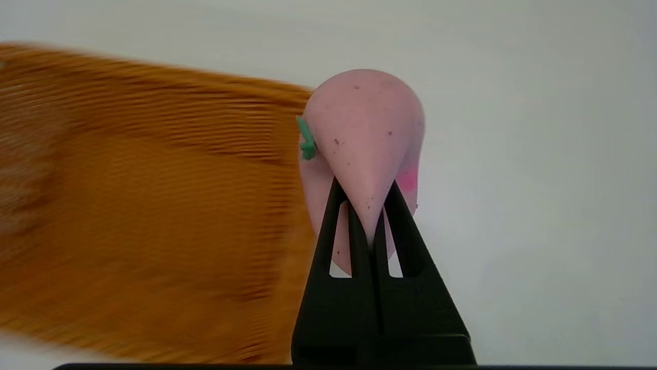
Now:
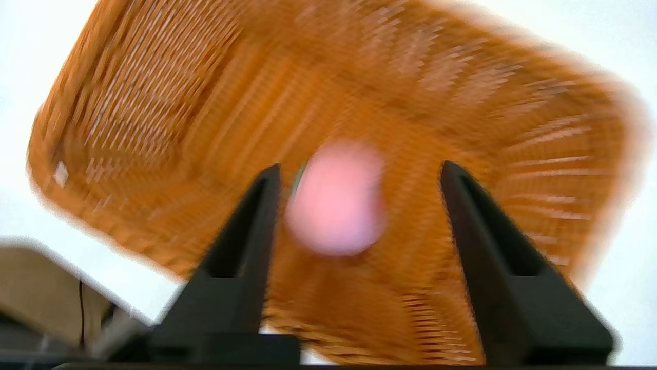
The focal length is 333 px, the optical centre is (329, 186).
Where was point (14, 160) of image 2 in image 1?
out of view
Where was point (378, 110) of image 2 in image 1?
[206, 154]
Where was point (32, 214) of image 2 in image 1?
out of view
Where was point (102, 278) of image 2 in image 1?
out of view
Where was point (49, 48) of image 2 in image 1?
out of view
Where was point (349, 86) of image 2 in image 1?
[176, 141]
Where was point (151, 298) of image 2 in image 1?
out of view
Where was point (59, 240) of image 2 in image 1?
out of view
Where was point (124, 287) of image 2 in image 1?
out of view
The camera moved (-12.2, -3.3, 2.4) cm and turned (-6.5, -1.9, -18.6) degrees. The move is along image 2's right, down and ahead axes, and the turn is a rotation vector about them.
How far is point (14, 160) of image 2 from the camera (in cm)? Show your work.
Match in image 1: out of view, so can't triangulate
Estimated depth ≈ 27.2 cm
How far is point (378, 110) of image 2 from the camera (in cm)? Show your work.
Match in image 1: (206, 154)
Lens distortion: small
With the camera's turn undone = (206, 154) rotated by (6.5, 1.9, 18.6) degrees = (238, 80)
Disparity in x = 238 − 378 = -140 px
Pixels from centre = 238 − 329 = -91 px
Depth = (focal length × move right − pixels from centre × move ahead) / disparity = (333 × (-12.2) − (-91) × 2.4) / (-140) = (-4062.6 − (-218.4)) / (-140) = -3844.2 / (-140) = 27.5 cm
